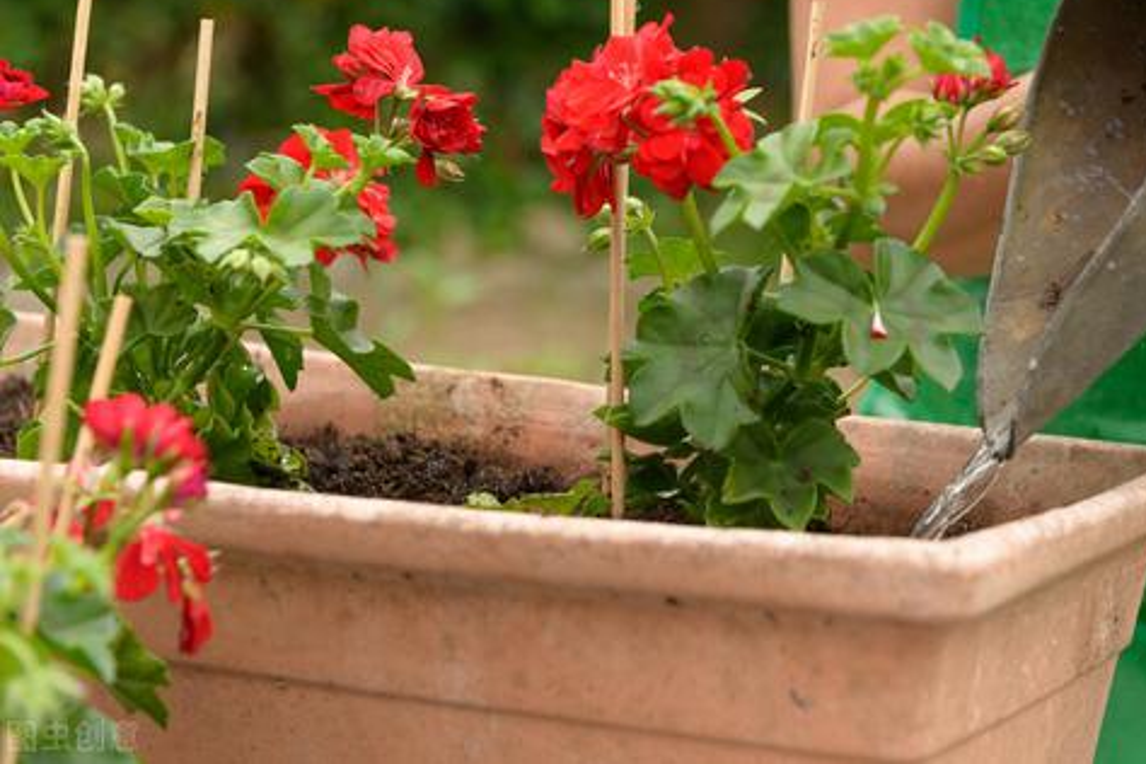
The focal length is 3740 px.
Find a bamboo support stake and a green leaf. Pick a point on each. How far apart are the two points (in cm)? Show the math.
Bamboo support stake: at (617, 233), depth ≈ 174.0 cm
Green leaf: at (886, 308), depth ≈ 166.6 cm
Difference in the image plane ≈ 12.7 cm
Depth difference = 174.0 − 166.6 = 7.4 cm
Total distance = √(difference in the image plane² + depth difference²) = √(12.7² + 7.4²) = 14.7 cm
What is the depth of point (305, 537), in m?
1.620
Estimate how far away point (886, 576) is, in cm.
153.5
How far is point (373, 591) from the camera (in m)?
1.637
